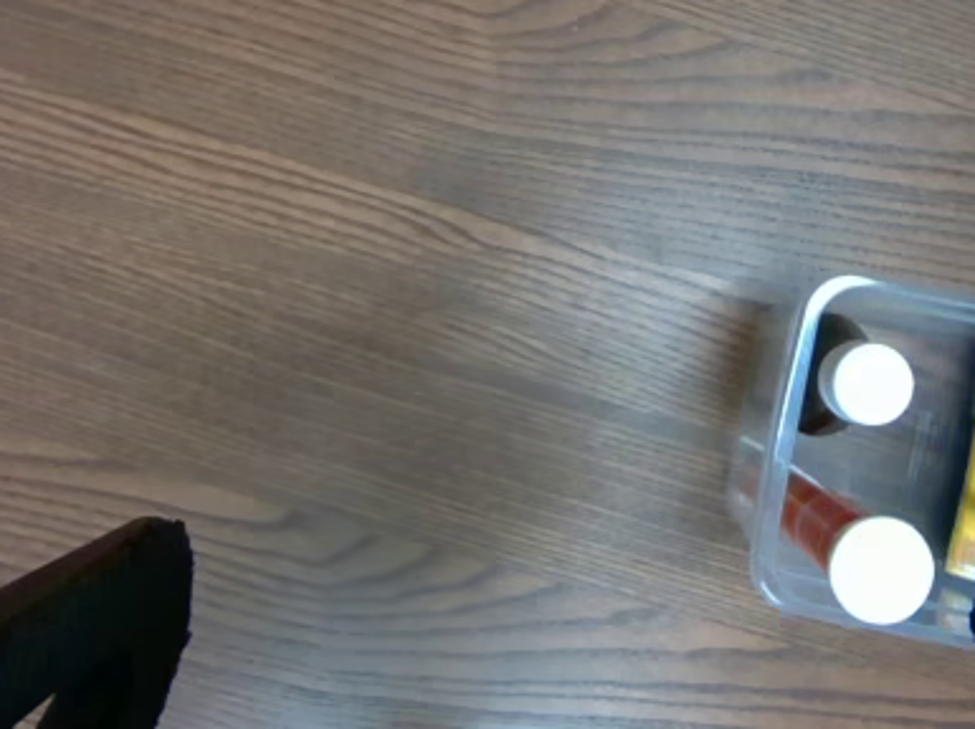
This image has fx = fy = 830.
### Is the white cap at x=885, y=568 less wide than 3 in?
yes

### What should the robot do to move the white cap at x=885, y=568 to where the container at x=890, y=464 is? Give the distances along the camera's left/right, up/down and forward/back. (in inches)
2.2 in right, then 0.0 in up, then 5.7 in forward

